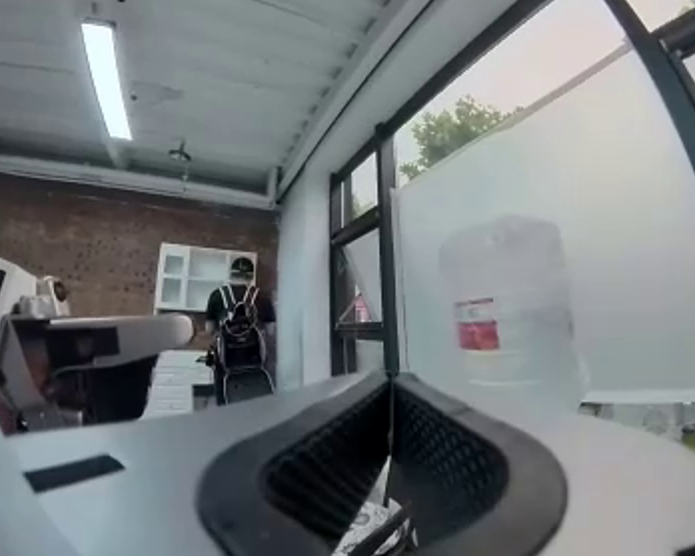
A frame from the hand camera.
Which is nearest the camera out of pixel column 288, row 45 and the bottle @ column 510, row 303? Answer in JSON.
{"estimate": "bottle @ column 510, row 303"}
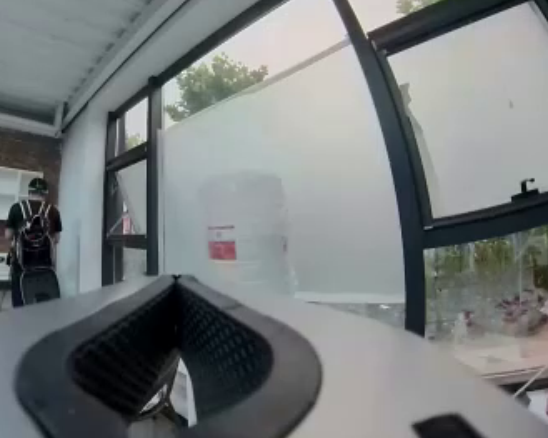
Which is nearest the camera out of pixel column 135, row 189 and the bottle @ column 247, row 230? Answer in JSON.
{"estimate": "bottle @ column 247, row 230"}
